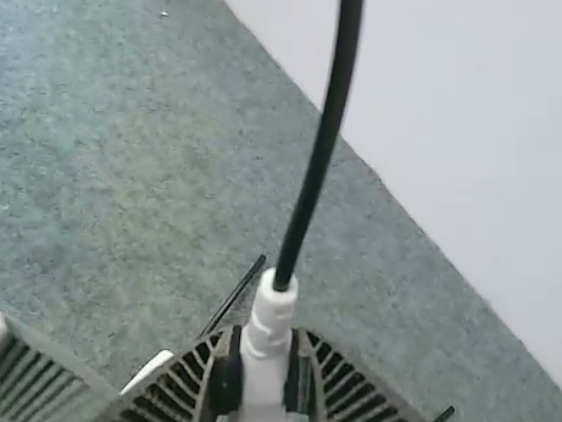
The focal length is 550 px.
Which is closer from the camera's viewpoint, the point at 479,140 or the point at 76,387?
the point at 76,387

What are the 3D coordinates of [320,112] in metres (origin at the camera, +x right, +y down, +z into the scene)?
(0.046, -0.115, 0.647)

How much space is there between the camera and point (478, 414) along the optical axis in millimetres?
454

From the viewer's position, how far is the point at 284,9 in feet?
2.169

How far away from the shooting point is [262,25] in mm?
694

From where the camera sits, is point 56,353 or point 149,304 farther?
point 149,304

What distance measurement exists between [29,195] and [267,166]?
0.717ft

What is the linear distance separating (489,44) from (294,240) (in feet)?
1.447

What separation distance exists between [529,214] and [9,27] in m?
0.522

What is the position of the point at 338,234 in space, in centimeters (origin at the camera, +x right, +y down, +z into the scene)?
(5.6, 2.3, 52.9)

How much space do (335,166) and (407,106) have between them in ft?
0.319

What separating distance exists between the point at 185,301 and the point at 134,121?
0.649 ft

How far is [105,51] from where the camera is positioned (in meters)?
0.577

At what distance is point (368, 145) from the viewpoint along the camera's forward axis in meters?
0.617

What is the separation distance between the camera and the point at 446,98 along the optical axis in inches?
20.89

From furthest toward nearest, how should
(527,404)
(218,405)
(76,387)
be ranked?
(527,404) > (76,387) > (218,405)

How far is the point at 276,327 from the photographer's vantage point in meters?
0.113

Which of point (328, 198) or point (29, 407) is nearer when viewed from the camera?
point (29, 407)

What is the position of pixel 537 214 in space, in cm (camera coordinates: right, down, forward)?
(23.2, 0.3, 49.0)

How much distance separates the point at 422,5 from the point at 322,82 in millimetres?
153

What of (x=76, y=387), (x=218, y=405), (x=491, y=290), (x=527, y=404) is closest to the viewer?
(x=218, y=405)

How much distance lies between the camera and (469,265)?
554 millimetres

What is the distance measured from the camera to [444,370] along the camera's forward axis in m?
0.471
